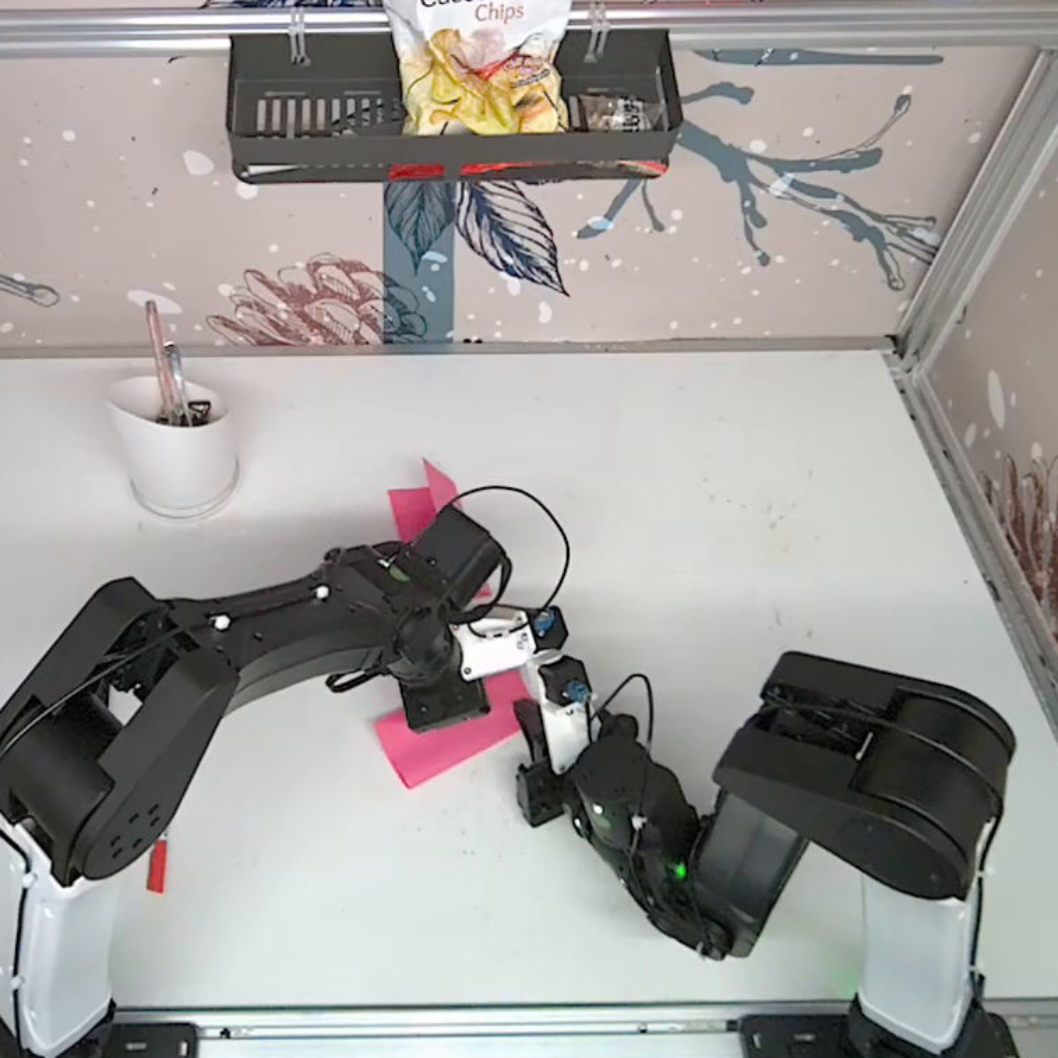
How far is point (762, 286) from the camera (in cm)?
124.0
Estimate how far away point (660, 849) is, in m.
0.717
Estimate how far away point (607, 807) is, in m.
0.710
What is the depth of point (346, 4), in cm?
96.7
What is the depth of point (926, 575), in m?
1.038
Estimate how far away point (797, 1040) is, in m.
0.759
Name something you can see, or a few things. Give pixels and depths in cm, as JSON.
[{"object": "black wire basket", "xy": [295, 99], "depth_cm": 96.4}, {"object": "pink pen in cup", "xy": [166, 369], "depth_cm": 105.8}, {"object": "white cup", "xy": [184, 466], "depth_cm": 103.7}]
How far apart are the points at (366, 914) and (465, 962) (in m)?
0.087
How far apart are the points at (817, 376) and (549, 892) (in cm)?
69.2
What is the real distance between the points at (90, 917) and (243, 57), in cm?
72.7
